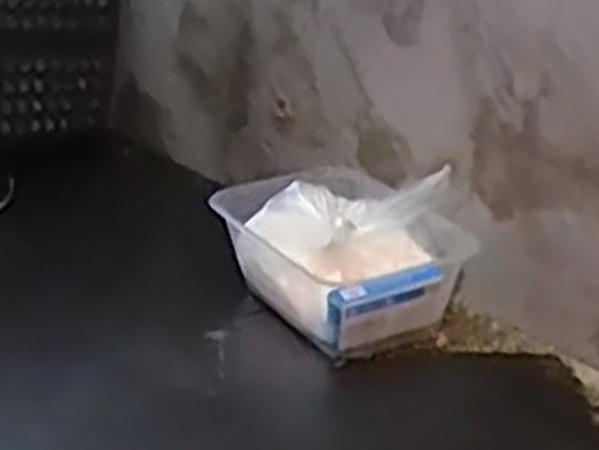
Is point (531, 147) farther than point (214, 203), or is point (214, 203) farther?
point (214, 203)

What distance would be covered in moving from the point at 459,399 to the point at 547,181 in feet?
0.45

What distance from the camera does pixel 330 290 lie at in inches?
25.88

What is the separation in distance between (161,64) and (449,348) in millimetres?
496

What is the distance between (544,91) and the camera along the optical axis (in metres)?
0.65

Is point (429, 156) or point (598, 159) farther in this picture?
point (429, 156)

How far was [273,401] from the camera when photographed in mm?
645

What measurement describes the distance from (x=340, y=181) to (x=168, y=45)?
0.32 metres

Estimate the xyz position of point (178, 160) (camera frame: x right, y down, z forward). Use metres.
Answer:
(-0.118, -0.062, 1.065)

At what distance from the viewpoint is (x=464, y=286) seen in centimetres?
73.2

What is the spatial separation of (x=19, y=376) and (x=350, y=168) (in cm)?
28.6

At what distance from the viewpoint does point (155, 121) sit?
1.10 metres

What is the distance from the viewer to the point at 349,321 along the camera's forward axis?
0.66m

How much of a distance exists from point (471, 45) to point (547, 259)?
135mm

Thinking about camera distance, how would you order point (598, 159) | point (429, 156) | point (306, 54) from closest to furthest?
point (598, 159) < point (429, 156) < point (306, 54)

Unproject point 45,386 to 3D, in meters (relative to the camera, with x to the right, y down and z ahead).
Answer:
(-0.158, 0.101, 0.675)

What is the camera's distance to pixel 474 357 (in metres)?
0.68

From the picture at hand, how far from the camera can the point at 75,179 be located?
98.9 cm

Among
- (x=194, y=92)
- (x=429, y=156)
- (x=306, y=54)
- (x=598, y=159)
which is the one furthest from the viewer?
(x=194, y=92)

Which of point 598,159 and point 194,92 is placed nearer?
point 598,159

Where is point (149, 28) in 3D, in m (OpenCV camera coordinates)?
(-0.143, -0.187, 1.045)

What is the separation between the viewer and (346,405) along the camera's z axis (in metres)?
0.65

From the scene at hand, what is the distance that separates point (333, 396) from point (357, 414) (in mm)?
21
